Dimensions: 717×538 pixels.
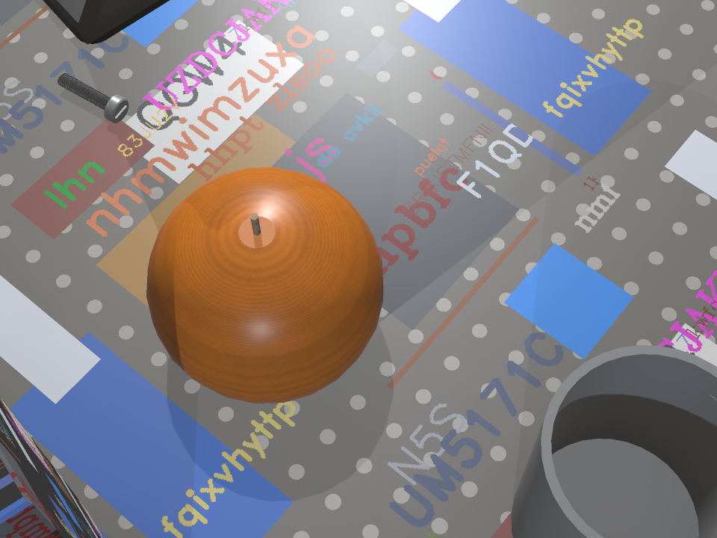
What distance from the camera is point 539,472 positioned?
1.150 feet

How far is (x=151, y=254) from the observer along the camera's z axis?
1.333 feet

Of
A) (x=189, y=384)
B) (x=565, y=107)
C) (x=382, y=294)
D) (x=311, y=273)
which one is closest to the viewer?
(x=311, y=273)

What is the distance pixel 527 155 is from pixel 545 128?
0.63 inches

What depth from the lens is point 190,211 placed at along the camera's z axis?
39.7cm

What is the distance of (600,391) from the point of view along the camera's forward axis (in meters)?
0.382

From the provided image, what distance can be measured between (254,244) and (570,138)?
0.561 feet

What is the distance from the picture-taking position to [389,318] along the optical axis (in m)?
0.455

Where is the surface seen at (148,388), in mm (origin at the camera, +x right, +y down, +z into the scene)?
(-79, 45, 443)

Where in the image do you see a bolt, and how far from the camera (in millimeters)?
(109,104), 489 millimeters

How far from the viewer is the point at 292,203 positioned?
0.392 m

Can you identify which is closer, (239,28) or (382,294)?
(382,294)

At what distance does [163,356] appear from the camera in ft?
1.472

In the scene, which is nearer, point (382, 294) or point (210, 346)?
point (210, 346)

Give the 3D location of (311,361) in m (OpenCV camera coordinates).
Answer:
(-0.015, 0.031, 0.390)

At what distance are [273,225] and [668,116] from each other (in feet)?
0.657

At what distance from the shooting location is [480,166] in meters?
0.487

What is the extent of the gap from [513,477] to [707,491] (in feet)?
0.222
